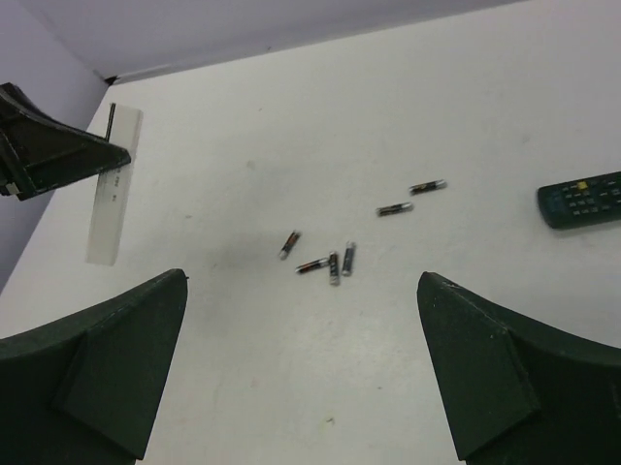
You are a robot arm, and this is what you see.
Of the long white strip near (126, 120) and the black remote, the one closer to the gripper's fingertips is the long white strip.
